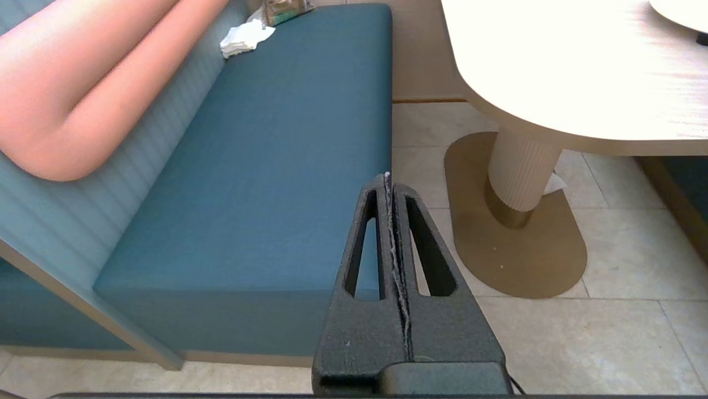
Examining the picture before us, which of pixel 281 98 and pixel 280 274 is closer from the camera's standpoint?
pixel 280 274

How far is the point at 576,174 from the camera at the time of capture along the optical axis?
1.306m

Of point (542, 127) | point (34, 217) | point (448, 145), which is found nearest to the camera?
point (542, 127)

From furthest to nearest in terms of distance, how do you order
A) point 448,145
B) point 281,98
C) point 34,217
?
1. point 448,145
2. point 281,98
3. point 34,217

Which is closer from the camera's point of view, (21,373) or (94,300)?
(94,300)

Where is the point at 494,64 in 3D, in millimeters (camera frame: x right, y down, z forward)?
(159, -154, 422)

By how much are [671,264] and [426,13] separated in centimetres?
113.0

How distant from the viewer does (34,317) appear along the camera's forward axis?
0.650 meters

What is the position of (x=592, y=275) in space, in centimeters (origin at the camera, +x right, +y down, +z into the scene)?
(67.6, 21.7, 104.6)

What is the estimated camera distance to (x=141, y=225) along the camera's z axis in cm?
64.3

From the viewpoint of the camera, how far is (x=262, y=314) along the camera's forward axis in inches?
23.85

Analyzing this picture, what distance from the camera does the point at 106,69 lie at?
0.564 metres

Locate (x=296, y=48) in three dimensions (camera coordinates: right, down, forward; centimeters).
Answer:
(-17.0, -43.8, 107.9)

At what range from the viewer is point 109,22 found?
56.1 cm

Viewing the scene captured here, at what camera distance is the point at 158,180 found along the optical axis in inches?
28.80

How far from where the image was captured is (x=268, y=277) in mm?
542

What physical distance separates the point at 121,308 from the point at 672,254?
140.2 centimetres

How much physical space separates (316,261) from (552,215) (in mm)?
938

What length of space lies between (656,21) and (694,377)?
2.757 ft

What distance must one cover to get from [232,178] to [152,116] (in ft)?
0.709

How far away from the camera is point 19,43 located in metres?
0.453

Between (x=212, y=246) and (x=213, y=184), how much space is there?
6.06 inches
